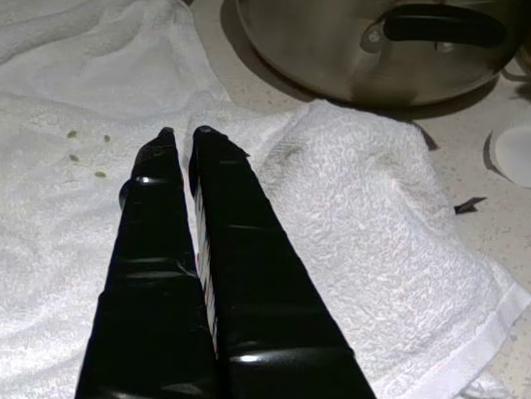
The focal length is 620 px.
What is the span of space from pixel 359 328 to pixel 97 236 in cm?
16.5

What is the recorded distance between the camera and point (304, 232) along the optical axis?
0.34 metres

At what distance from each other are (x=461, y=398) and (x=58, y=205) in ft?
0.84

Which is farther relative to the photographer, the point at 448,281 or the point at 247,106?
the point at 247,106

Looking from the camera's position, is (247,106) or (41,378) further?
(247,106)

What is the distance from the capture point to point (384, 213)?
1.131ft

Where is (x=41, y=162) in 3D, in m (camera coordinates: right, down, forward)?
(-0.157, -0.026, 0.413)

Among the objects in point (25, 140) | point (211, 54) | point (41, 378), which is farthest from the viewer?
point (211, 54)

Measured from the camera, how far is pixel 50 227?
1.240ft

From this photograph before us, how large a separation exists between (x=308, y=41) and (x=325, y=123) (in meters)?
0.14

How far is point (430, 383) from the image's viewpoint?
327 mm

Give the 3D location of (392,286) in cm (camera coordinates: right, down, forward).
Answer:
(6.1, 4.3, 33.3)

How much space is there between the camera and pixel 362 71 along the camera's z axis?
1.593 feet

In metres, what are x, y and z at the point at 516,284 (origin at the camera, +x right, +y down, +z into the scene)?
(0.129, 0.045, 0.359)

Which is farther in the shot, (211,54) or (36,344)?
(211,54)

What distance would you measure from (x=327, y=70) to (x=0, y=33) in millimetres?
276

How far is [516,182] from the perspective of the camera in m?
0.49

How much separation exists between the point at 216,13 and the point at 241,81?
0.10m

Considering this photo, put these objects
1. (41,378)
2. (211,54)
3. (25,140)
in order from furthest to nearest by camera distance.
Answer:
(211,54)
(25,140)
(41,378)

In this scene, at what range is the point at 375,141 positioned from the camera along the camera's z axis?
0.36m

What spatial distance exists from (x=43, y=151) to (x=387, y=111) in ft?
0.91

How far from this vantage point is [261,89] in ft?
1.70

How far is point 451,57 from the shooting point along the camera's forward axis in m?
0.47
